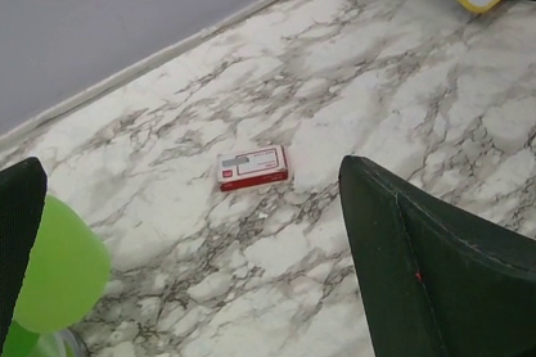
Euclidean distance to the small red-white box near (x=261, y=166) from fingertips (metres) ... 0.361
